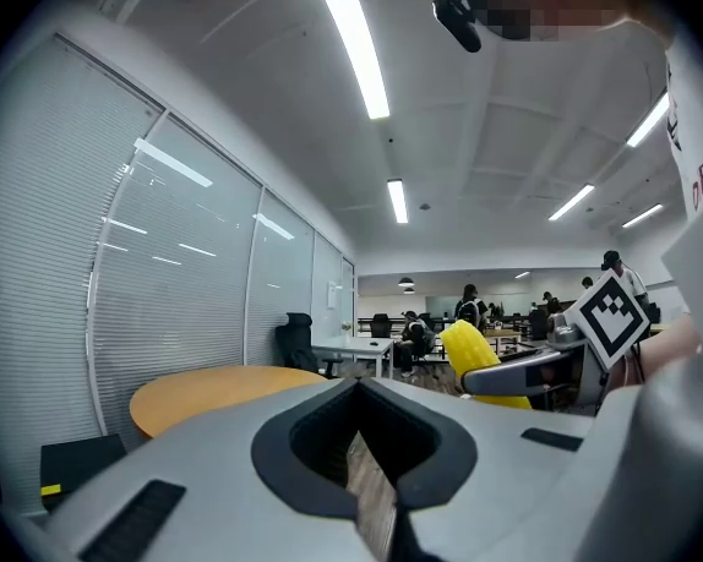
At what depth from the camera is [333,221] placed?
3321 millimetres

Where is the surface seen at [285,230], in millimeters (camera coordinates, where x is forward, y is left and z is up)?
(2006, 741, 572)

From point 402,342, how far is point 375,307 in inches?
92.16

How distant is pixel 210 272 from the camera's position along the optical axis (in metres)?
1.143

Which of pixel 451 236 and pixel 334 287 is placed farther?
pixel 451 236

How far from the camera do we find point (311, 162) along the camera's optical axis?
2.571m

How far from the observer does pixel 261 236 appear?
5.382 ft

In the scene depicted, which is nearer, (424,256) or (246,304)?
(246,304)

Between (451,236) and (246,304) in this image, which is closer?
(246,304)

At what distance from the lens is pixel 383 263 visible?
435.4cm

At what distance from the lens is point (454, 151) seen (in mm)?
2407

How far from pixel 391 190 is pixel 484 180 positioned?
2.220m

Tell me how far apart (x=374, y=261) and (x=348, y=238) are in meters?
0.862

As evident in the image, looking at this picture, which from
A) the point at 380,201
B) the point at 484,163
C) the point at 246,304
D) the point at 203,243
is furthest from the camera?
the point at 380,201

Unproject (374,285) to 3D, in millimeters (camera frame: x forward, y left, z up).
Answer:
(5502, -679, -145)

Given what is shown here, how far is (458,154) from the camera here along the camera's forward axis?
8.094 feet

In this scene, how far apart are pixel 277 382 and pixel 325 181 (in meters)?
3.091

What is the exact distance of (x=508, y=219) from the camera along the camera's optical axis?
3563 mm

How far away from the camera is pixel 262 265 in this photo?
5.407 ft

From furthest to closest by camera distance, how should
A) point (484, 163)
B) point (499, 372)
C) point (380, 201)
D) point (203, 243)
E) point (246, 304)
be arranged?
1. point (380, 201)
2. point (484, 163)
3. point (246, 304)
4. point (203, 243)
5. point (499, 372)

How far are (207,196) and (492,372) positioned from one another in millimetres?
1685

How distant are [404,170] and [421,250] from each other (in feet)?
6.109

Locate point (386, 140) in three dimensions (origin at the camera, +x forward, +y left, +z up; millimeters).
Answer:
(2363, -502, 2105)
